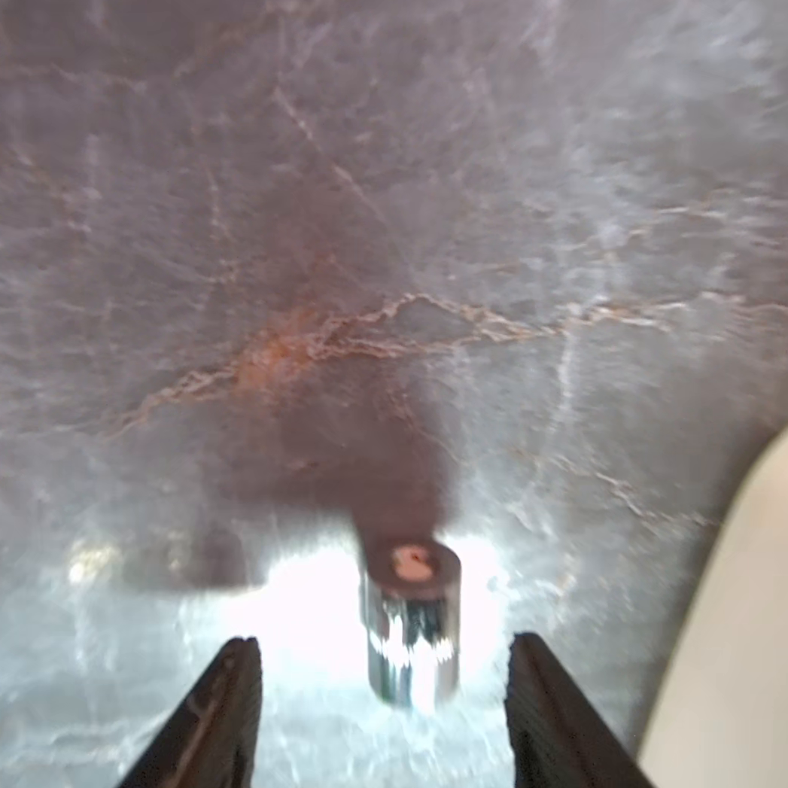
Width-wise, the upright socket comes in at 2 cm.
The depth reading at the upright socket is 10 cm.
